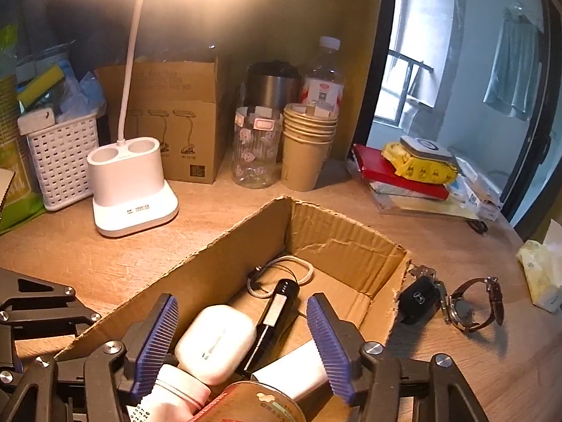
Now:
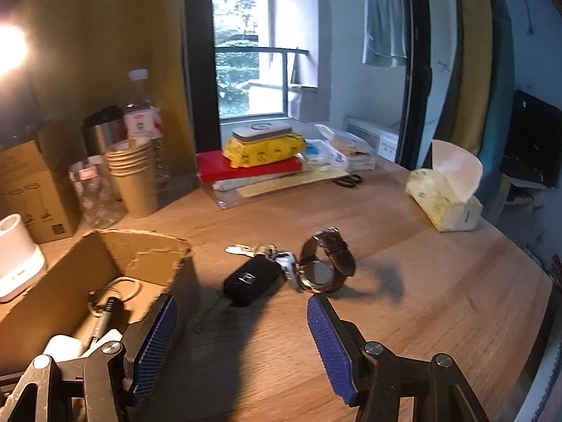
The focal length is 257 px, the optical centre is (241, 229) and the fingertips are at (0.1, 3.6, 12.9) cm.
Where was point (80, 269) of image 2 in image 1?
[257, 236]
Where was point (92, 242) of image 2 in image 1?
[280, 209]
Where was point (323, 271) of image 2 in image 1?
[462, 309]
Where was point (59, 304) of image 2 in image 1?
[222, 272]
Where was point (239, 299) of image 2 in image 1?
[409, 316]
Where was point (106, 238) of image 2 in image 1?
[297, 209]
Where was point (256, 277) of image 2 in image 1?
[425, 299]
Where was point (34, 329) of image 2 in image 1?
[185, 298]
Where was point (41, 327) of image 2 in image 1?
[194, 295]
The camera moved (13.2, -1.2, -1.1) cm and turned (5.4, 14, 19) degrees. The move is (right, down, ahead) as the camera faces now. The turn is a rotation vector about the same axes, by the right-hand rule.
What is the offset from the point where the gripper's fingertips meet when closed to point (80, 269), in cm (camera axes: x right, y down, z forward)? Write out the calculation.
Match in image 1: (257, 236)
Lens distortion: too large to triangulate
Depth ~ 22.3 cm
Right of the camera ~ -16.5 cm
Down from the camera ~ 4.1 cm
Offset = (right, down, depth) - fingertips = (-16.5, 4.1, 22.3) - (0.1, 3.6, 12.9) = (-16.6, 0.5, 9.4) cm
Between the fingers? no
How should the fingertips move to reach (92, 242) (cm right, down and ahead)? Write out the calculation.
Match in image 1: (280, 209)
Lens distortion: too large to triangulate
Depth ~ 23.9 cm
Right of the camera ~ -15.8 cm
Down from the camera ~ 1.4 cm
Offset = (right, down, depth) - fingertips = (-15.8, 1.4, 23.9) - (0.1, 3.6, 12.9) = (-15.9, -2.2, 11.0) cm
Between the fingers? no
